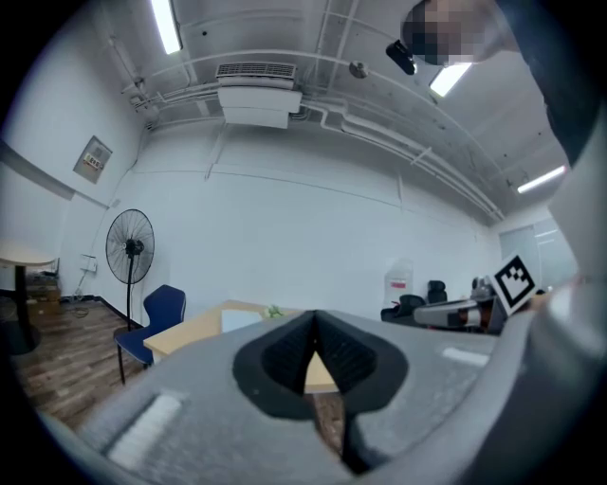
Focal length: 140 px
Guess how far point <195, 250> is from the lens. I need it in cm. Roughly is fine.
Around 123 cm.
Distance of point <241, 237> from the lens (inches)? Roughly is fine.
Around 53 in.
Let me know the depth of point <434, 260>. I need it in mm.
Around 1682 mm.
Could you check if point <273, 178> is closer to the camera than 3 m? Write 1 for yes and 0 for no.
1
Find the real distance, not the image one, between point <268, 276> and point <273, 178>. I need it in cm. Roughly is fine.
Around 106 cm.
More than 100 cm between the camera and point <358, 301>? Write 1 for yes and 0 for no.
1
